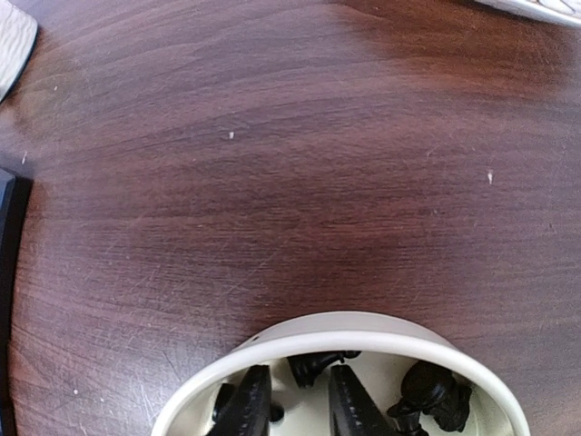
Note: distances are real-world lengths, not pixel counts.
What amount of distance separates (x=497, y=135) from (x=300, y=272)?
0.325 feet

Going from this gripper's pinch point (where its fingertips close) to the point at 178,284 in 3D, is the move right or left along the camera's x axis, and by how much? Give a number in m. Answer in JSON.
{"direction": "left", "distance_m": 0.050}

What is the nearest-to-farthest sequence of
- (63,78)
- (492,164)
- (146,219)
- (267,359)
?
(267,359) < (492,164) < (146,219) < (63,78)

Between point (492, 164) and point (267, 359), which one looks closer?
point (267, 359)

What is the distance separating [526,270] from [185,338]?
142mm

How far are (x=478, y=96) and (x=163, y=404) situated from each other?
0.641ft

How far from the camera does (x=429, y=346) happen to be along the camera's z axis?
0.067m

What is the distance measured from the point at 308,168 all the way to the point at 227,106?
47mm

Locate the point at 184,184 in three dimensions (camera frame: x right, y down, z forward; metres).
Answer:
(-0.047, -0.013, 0.125)

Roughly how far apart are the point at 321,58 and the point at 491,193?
0.091 m

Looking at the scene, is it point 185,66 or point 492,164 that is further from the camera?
point 185,66

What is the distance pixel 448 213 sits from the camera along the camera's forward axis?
0.349 ft

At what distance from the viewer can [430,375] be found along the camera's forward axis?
0.268ft

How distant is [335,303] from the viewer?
10.9 centimetres

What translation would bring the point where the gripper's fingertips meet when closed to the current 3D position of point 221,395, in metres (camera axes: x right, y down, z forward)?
(-0.028, 0.009, 0.001)

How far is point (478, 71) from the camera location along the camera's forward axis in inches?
4.39

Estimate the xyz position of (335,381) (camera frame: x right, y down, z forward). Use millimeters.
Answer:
(12, 49, 81)

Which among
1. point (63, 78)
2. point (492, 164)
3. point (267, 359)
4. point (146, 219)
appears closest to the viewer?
point (267, 359)

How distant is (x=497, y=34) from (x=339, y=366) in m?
0.164

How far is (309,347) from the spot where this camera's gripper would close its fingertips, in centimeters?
3.1

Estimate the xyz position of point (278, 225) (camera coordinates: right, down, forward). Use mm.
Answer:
(-6, 4, 116)

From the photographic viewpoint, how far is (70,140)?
0.468ft

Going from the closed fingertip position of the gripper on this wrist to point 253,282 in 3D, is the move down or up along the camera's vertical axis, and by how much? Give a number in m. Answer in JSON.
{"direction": "up", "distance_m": 0.029}

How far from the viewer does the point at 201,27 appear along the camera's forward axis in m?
0.138

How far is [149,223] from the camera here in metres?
0.125

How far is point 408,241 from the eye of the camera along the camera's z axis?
10.8cm
